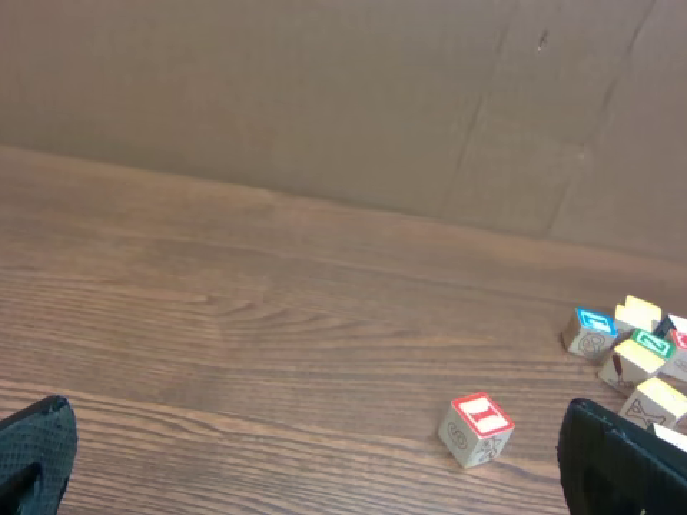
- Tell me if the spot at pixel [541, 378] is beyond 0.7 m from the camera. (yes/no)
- no
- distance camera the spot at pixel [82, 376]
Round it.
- 0.29 m
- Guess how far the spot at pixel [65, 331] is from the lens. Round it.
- 0.32 m
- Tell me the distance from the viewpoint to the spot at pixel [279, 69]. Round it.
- 0.55 m
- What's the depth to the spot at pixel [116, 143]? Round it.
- 0.60 m
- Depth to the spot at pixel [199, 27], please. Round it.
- 0.53 m
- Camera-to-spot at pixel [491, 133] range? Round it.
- 0.58 m
